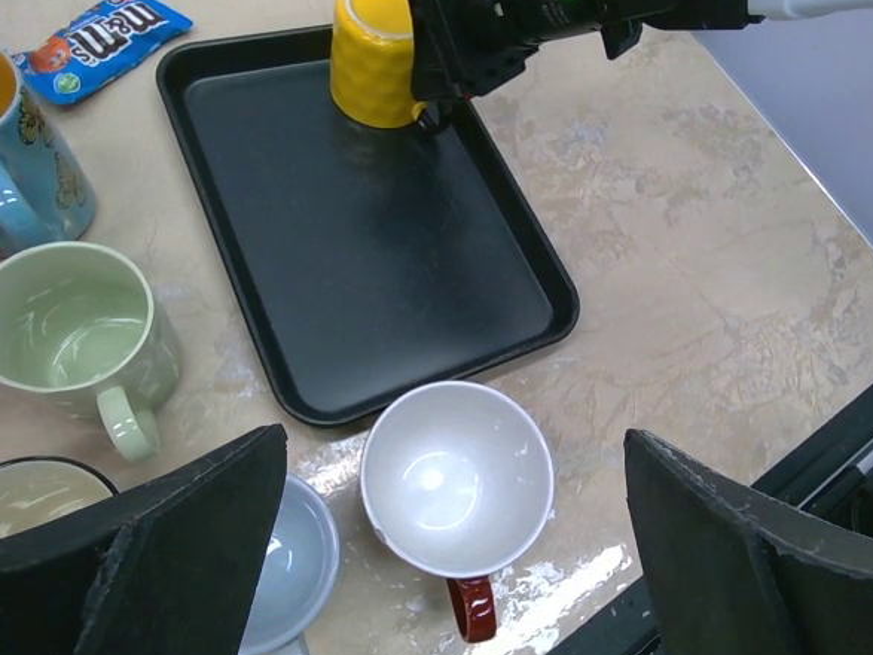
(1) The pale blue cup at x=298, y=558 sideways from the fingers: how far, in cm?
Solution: Roughly 10.0 cm to the left.
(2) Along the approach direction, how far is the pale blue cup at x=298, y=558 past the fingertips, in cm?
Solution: I'd say 5.1 cm.
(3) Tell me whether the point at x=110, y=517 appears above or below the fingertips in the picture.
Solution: The point at x=110, y=517 appears below the fingertips in the picture.
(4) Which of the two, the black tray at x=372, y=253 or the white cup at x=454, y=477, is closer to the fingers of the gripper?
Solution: The closer one is the white cup.
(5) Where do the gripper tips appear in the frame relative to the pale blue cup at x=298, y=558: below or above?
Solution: In the frame, the gripper tips are above the pale blue cup at x=298, y=558.
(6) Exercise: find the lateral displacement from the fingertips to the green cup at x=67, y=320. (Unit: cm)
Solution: Looks like 25.2 cm to the left.
